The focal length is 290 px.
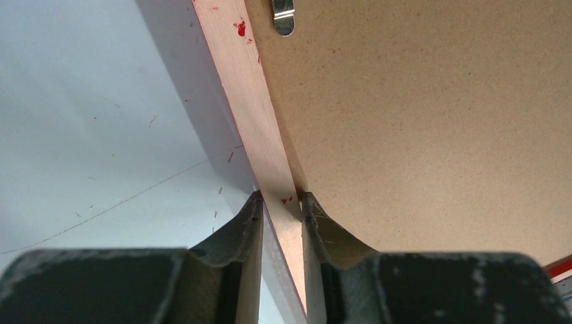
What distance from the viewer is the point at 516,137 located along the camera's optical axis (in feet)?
0.59

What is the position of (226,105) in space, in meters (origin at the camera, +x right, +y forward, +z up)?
(-0.027, 0.126, 0.025)

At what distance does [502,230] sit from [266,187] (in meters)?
0.19

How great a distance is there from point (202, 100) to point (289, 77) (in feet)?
0.12

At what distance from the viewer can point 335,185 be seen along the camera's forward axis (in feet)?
0.53

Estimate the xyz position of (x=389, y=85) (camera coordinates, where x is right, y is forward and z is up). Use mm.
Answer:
(49, 141, 37)

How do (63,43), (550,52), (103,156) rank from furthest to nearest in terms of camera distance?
(550,52) → (103,156) → (63,43)

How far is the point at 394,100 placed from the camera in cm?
14.5

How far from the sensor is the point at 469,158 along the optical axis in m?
0.18

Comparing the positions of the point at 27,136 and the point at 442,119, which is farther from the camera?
the point at 442,119

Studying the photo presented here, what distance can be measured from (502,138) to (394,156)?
0.07 m

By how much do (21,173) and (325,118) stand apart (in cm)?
13.0

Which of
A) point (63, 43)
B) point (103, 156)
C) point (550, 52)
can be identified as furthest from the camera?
point (550, 52)

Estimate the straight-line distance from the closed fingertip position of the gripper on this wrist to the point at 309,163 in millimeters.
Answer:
23

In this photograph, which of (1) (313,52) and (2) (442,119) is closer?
(1) (313,52)

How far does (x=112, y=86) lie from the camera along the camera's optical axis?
108mm

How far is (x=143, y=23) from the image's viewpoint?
10.1 cm

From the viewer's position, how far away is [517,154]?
186 mm

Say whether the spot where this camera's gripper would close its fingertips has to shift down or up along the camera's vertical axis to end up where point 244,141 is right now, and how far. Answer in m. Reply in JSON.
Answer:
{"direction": "up", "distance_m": 0.028}

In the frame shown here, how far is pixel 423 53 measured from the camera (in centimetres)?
13.7

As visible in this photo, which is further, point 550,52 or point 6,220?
point 550,52

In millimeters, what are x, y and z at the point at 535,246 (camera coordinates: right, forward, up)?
(197, 229, -67)

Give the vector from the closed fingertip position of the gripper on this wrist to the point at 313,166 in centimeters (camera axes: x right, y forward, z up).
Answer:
(1.5, 0.2, 1.7)

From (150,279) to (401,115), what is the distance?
0.474 ft

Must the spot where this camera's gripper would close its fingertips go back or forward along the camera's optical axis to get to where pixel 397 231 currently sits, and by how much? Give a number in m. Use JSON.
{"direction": "forward", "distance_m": 0.040}

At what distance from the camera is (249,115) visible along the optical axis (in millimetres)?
123

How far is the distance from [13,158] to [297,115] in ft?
0.38
